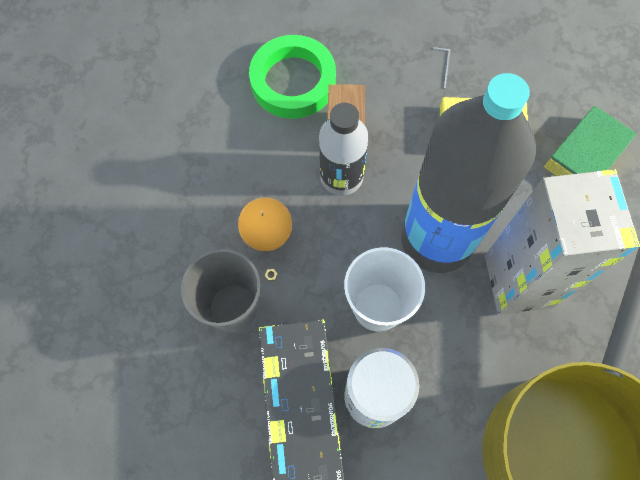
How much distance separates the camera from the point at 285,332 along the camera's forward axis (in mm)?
625

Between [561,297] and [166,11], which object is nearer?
[561,297]

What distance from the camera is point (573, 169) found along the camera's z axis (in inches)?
29.11

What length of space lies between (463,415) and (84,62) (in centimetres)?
65.7

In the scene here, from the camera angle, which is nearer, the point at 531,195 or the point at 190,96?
the point at 531,195

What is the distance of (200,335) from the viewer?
709 millimetres

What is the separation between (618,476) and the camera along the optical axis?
0.649 meters

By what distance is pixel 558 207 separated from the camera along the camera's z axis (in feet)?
1.725

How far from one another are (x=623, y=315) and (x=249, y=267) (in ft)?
1.232

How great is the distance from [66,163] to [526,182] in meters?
0.575

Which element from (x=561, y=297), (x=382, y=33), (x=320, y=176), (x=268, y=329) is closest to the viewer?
(x=268, y=329)

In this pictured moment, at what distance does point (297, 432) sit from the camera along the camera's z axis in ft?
1.942

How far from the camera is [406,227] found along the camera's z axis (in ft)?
2.292

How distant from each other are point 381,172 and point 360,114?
3.33 inches

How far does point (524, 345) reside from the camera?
70.0cm

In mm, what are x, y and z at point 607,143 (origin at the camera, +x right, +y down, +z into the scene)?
(346, -116, 750)

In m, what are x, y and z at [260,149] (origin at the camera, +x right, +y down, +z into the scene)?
(-0.075, -0.115, 0.789)
